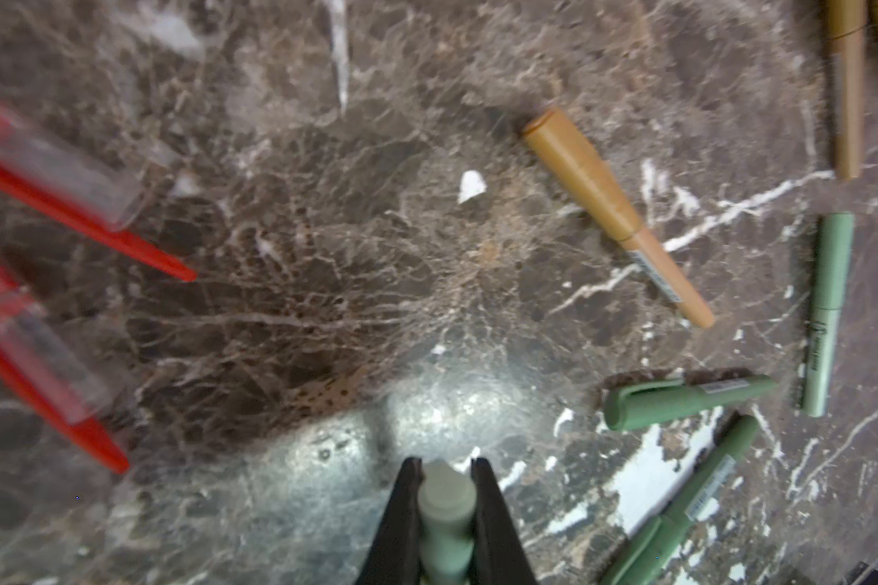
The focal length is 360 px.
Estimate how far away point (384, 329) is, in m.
0.111
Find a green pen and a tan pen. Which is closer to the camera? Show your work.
Green pen: at (836, 226), depth ≈ 21.1 cm
Tan pen: at (554, 137), depth ≈ 11.2 cm
Compare the depths: 11.2 < 21.1
Closer to the camera: tan pen
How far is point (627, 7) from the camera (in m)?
0.130
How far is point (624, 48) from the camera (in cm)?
13.2
